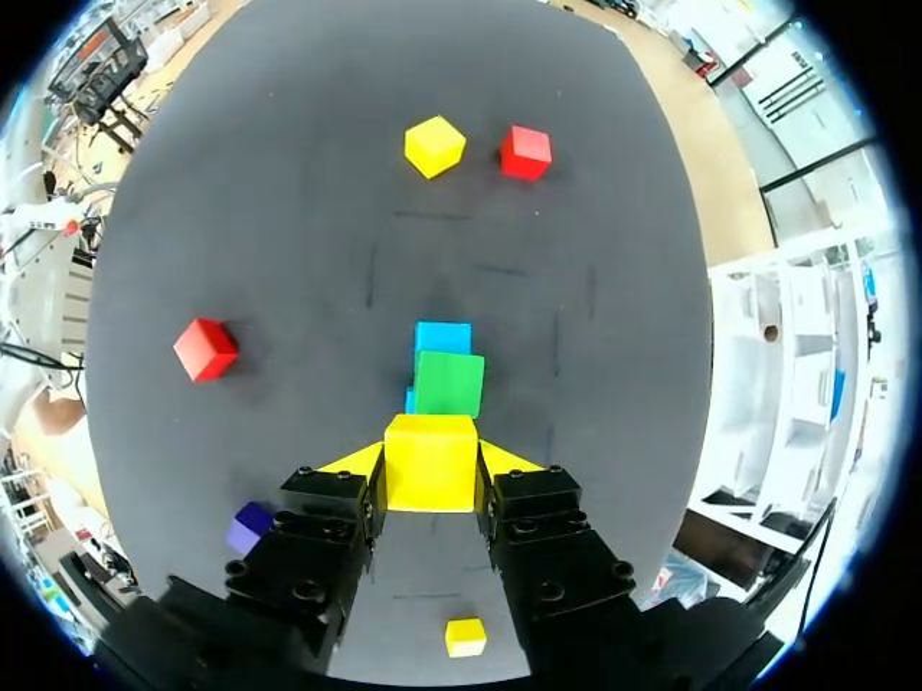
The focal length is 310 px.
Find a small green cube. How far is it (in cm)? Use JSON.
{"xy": [450, 377], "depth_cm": 13.7}
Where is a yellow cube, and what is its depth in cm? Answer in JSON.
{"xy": [434, 144], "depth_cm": 17.3}
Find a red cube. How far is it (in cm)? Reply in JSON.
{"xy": [526, 147], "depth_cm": 18.2}
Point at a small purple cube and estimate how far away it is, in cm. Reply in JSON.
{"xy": [251, 524], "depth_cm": 14.7}
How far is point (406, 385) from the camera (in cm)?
19.0
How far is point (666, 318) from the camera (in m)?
0.218
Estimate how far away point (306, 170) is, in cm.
19.0
